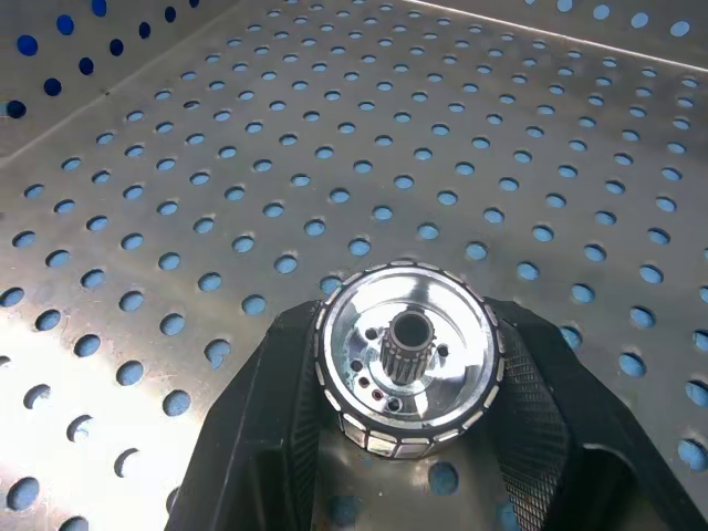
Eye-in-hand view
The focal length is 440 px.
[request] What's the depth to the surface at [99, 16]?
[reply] approx. 16.5 cm
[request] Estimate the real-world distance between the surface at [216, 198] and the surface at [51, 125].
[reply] approx. 7.3 cm
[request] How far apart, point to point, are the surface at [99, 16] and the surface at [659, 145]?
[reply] approx. 22.0 cm
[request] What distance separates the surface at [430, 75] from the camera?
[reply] approx. 19.6 cm
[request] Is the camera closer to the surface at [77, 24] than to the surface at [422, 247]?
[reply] no
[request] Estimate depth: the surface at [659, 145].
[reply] approx. 16.6 cm
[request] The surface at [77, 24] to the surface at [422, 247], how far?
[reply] approx. 15.0 cm
